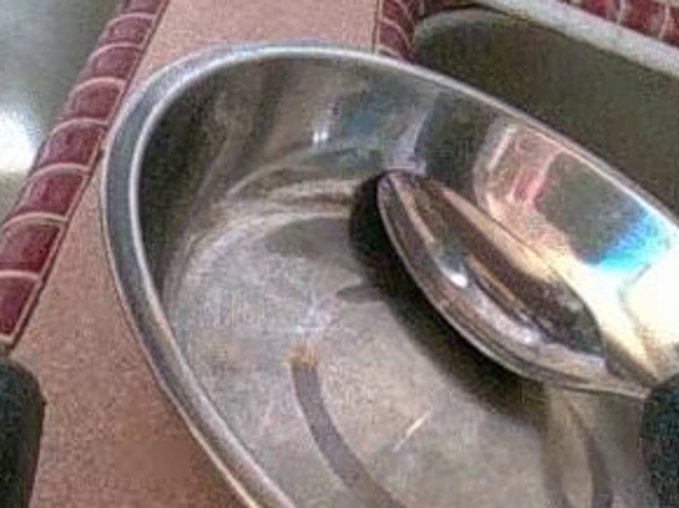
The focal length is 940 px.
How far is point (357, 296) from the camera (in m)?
0.20
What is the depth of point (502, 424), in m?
0.19
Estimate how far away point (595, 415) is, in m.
0.19
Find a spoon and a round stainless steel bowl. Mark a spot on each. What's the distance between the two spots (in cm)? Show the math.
Spoon: pixel (481, 272), depth ≈ 20.7 cm
Round stainless steel bowl: pixel (469, 499), depth ≈ 18.0 cm
Gap in the image plane ≈ 4.7 cm
Depth gap = 20.7 − 18.0 = 2.7 cm
Straight-line distance = √(gap in the image plane² + depth gap²) = √(4.7² + 2.7²) = 5.4 cm
